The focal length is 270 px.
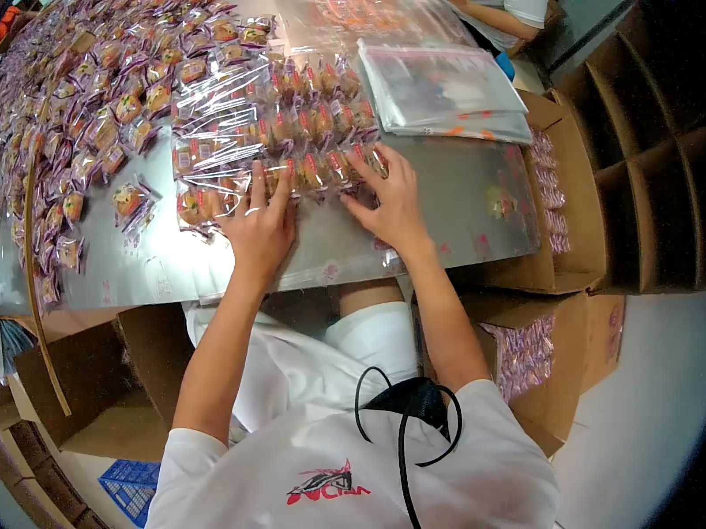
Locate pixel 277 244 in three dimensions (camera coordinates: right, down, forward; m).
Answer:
(-0.103, -0.027, 0.363)

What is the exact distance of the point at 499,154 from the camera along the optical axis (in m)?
0.506

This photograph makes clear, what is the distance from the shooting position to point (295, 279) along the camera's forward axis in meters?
0.434

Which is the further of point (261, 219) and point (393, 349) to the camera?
point (393, 349)

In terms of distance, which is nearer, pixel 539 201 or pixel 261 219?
pixel 261 219

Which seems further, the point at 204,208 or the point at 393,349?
the point at 393,349

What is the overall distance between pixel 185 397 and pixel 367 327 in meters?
0.351

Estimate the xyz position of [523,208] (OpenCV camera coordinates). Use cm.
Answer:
(38.4, -12.2, 51.2)

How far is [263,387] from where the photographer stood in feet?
1.505

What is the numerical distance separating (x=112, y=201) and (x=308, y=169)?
0.367 m

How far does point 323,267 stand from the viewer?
439mm

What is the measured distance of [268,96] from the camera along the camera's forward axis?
36.1cm

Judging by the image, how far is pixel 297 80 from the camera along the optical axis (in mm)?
376

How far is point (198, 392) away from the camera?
0.268 metres

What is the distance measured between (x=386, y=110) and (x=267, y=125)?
0.727ft

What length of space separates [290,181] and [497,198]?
420 millimetres

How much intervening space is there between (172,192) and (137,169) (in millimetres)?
117

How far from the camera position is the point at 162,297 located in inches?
15.47

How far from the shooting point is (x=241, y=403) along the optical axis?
455 mm

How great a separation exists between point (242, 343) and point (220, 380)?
62 millimetres

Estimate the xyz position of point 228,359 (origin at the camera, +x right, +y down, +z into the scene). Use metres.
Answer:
(-0.154, 0.122, 0.302)
